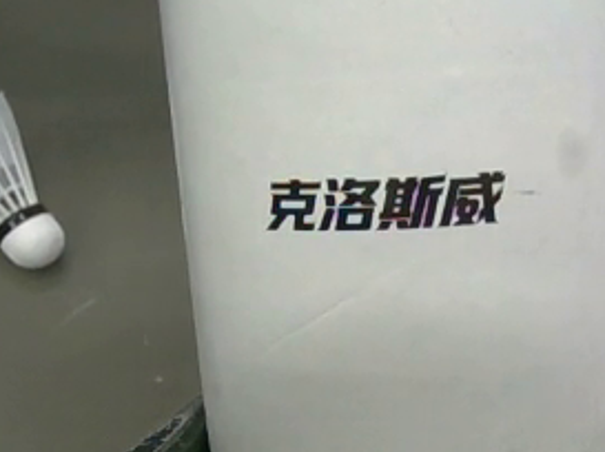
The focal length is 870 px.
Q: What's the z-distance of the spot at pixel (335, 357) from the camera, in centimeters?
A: 9.8 cm
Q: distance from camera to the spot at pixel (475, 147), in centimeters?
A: 9.3 cm
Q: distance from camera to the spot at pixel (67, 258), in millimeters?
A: 446 mm
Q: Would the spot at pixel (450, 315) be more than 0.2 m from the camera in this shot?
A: No
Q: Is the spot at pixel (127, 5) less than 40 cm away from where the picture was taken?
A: No
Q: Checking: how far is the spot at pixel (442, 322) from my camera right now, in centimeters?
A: 9.4 cm
